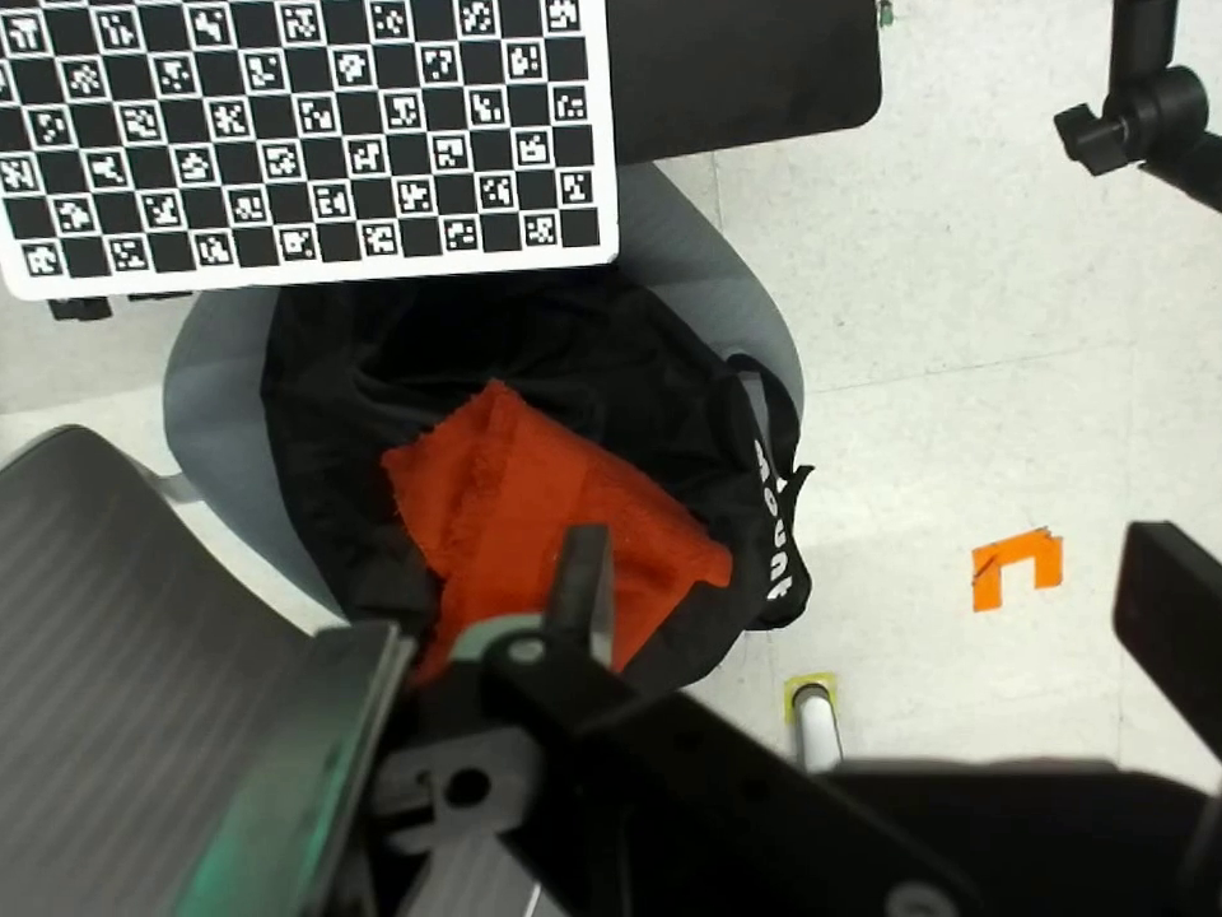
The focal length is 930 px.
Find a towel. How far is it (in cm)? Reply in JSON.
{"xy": [513, 483], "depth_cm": 59.5}
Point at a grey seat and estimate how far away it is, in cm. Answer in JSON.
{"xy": [215, 408], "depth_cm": 76.5}
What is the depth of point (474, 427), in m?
0.597
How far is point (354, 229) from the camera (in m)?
0.486
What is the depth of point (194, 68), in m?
0.451
